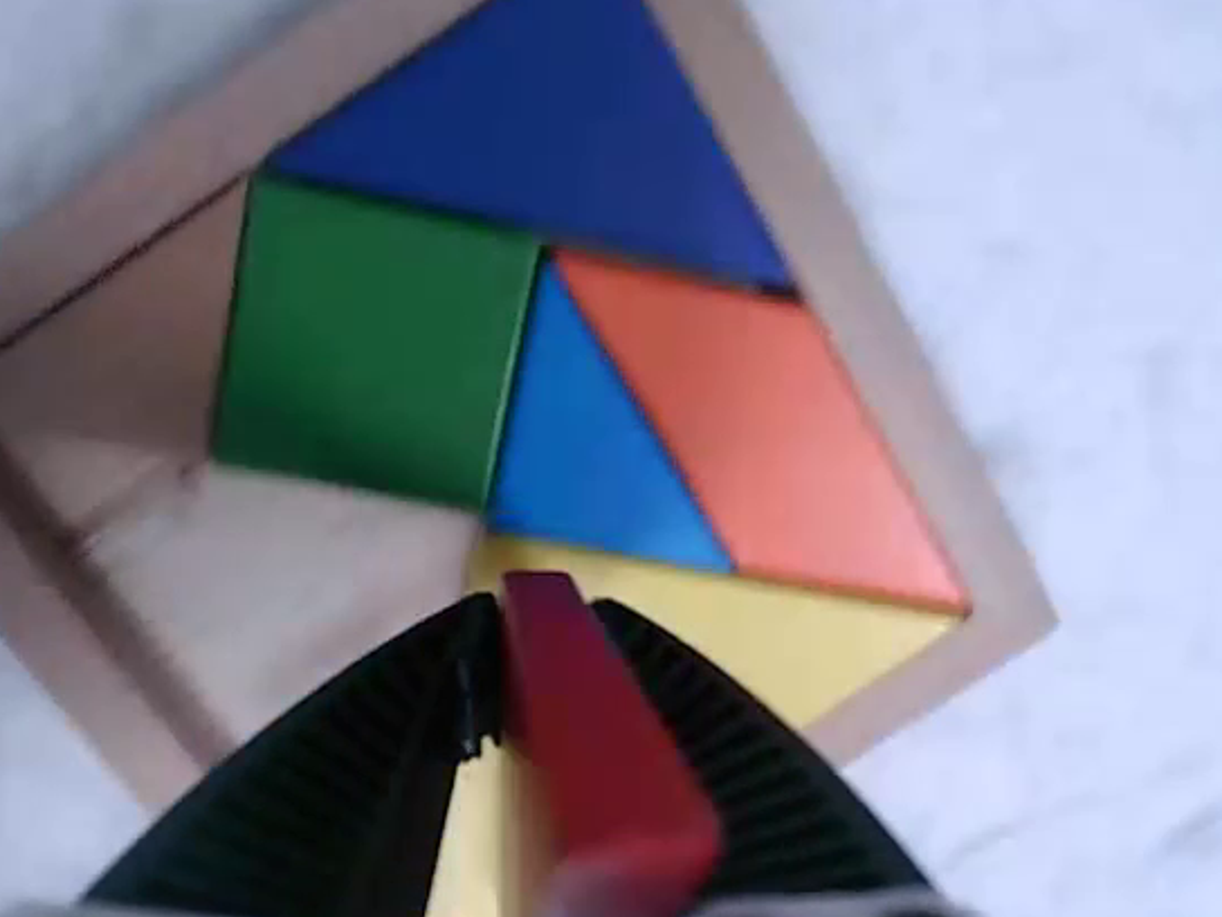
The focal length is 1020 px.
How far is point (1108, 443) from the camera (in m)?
0.167
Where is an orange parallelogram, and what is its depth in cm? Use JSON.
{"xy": [758, 423], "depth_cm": 15.2}
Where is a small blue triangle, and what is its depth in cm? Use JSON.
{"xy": [578, 457], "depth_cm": 14.8}
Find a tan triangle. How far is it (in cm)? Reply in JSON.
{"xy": [106, 356], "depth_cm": 13.7}
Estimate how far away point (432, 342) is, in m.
0.140
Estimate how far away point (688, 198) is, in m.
0.143
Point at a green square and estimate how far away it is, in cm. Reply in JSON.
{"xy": [376, 344], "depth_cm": 14.0}
